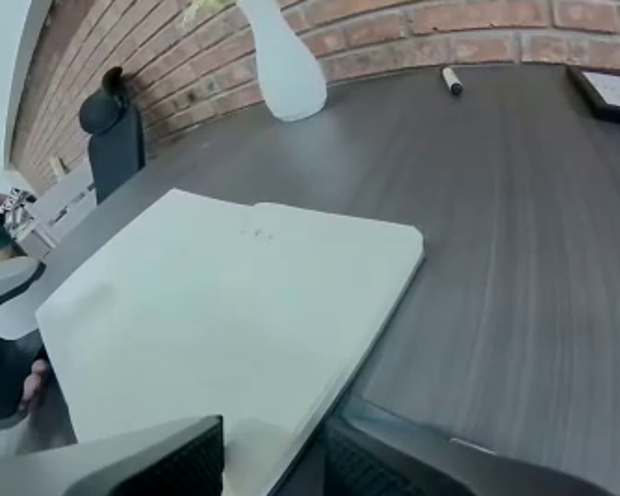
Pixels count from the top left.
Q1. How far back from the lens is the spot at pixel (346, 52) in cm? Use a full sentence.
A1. Along the camera's viewing axis, the spot at pixel (346, 52) is 52.4 cm out.

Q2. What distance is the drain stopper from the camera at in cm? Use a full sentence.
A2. No drain stopper in view, so I can't say.

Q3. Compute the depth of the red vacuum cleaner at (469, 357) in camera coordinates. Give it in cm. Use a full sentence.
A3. The camera can't see the red vacuum cleaner from here.

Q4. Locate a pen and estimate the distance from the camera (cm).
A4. (452, 80), 34.2 cm

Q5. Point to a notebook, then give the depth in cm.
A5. (225, 305), 14.5 cm

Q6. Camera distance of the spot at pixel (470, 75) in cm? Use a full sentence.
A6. The estimated depth of the spot at pixel (470, 75) from the camera is 39.2 cm.

